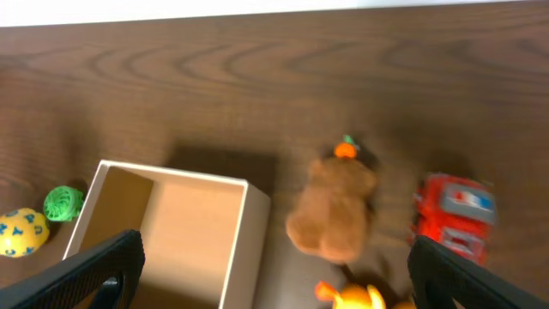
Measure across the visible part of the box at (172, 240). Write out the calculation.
Real size ≈ 20.9 cm
Opposite edges: (75, 226), (260, 254)
Size in the image = √((260 − 75)² + (254 − 226)²) = 187 px
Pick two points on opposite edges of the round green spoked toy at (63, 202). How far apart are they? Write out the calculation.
Real size ≈ 5.3 cm
Opposite edges: (63, 185), (63, 221)
Size in the image = 221 − 185 = 36 px
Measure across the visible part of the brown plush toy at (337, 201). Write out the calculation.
Real size ≈ 10.9 cm
Opposite edges: (315, 254), (356, 160)
Size in the image = √((356 − 315)² + (254 − 160)²) = 103 px
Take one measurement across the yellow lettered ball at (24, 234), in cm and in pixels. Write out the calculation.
Real size ≈ 6.4 cm
Opposite edges: (24, 209), (24, 255)
Size in the image = 255 − 209 = 46 px
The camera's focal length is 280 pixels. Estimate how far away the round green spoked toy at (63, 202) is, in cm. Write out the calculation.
Distance from the camera = focal length × real size / size in the image = 280 × 5.3 / 36 = 41.2 cm
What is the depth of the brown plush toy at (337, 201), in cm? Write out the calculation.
Distance from the camera = focal length × real size / size in the image = 280 × 10.9 / 103 = 29.6 cm
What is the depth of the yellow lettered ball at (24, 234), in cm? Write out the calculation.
Distance from the camera = focal length × real size / size in the image = 280 × 6.4 / 46 = 39.0 cm
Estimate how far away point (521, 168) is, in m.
0.304
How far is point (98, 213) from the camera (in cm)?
32.7
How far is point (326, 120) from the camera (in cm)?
37.6
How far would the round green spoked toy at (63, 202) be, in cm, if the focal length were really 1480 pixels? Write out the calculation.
Distance from the camera = focal length × real size / size in the image = 1480 × 5.3 / 36 = 217.9 cm
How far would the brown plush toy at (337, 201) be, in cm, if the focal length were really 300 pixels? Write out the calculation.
Distance from the camera = focal length × real size / size in the image = 300 × 10.9 / 103 = 31.7 cm
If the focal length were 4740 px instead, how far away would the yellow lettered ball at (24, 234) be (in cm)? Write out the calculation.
Distance from the camera = focal length × real size / size in the image = 4740 × 6.4 / 46 = 659.5 cm
